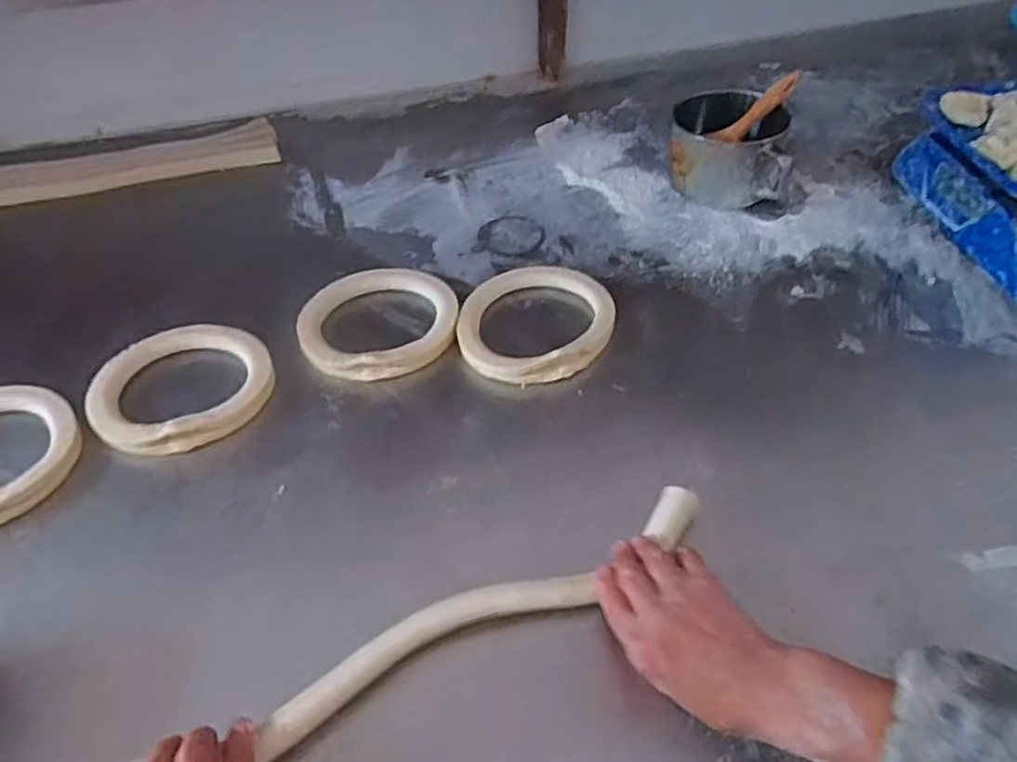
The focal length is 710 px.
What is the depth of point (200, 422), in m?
0.702
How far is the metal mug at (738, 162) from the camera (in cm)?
89.7
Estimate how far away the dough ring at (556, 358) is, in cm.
75.7
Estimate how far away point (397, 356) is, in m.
0.753
